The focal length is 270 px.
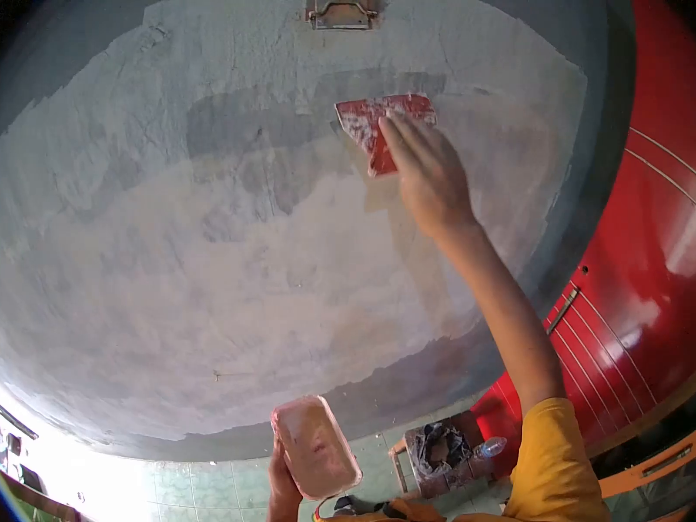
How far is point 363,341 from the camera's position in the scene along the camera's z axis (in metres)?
0.62

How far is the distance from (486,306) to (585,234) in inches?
30.09

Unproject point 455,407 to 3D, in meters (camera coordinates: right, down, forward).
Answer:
(0.665, 0.906, 1.379)

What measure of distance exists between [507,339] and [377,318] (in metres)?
0.33

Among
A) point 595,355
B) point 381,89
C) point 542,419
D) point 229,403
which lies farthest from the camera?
point 229,403

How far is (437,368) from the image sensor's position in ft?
2.92

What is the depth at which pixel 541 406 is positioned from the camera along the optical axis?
0.706 feet

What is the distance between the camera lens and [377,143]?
28.5 cm

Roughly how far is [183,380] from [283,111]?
25.03 inches

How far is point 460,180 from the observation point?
0.28 meters

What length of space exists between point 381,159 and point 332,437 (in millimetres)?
472

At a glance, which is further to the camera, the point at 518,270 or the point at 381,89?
the point at 518,270

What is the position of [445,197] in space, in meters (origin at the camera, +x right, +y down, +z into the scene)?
(0.104, -0.069, 0.268)

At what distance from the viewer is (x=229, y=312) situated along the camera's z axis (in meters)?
0.44

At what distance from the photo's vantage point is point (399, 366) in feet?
2.52

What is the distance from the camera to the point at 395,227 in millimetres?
436

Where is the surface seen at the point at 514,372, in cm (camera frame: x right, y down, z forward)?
(21.1, 14.0, 27.1)

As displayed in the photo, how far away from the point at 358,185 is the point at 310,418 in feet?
1.41

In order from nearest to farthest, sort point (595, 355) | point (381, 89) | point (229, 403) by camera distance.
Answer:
point (381, 89), point (595, 355), point (229, 403)

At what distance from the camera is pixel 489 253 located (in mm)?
280

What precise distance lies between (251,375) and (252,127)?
1.794 feet

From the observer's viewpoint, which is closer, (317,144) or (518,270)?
(317,144)

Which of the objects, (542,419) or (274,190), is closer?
(542,419)
